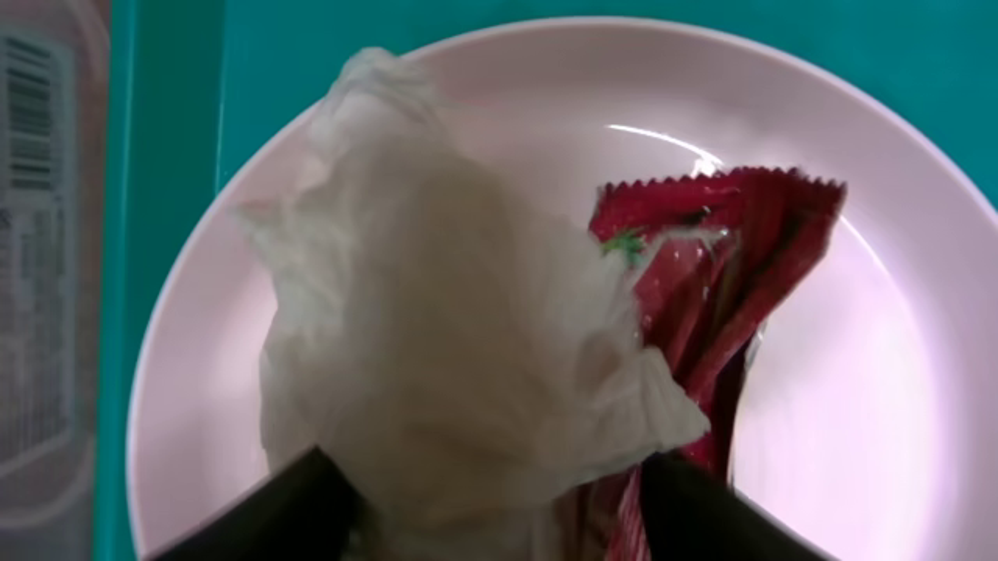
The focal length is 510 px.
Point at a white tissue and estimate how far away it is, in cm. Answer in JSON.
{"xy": [459, 368], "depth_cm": 8.2}
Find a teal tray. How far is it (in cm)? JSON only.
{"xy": [223, 64], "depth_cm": 12.1}
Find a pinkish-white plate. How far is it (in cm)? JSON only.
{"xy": [604, 100], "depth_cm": 10.2}
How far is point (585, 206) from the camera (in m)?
0.111
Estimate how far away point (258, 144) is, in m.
0.123
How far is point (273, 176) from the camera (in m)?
0.101
